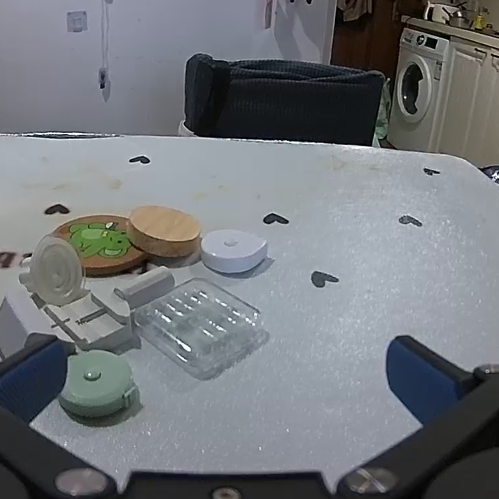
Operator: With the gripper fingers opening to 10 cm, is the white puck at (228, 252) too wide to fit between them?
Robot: no
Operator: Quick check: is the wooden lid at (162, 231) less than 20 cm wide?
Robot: yes
